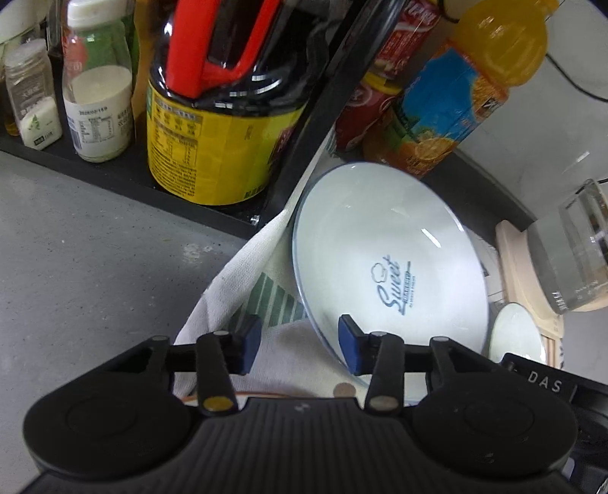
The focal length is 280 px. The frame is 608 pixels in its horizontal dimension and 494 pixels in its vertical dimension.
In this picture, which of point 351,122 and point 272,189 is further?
point 351,122

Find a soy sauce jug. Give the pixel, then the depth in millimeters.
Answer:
(213,125), 119 millimeters

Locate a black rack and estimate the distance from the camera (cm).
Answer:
(114, 167), 16.7 cm

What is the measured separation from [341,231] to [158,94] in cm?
16.4

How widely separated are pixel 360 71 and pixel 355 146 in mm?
210

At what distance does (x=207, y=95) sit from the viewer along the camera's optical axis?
0.359 feet

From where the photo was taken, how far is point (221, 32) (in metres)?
0.090

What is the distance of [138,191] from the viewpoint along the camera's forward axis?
171 millimetres

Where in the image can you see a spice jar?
(34,99)

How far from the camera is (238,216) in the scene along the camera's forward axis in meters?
0.180

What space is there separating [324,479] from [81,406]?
0.190 ft

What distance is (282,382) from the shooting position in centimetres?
16.5

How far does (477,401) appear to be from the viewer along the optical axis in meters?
0.053

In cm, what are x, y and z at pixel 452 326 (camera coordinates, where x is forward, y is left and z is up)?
(22.3, -13.6, -6.6)

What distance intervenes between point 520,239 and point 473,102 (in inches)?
9.19

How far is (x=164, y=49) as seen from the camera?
9.7cm

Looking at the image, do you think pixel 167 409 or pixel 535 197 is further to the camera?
pixel 535 197

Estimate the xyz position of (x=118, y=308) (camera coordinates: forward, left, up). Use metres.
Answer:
(0.150, 0.116, -0.035)

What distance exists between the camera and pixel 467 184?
1.079 feet

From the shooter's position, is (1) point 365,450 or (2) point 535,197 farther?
(2) point 535,197
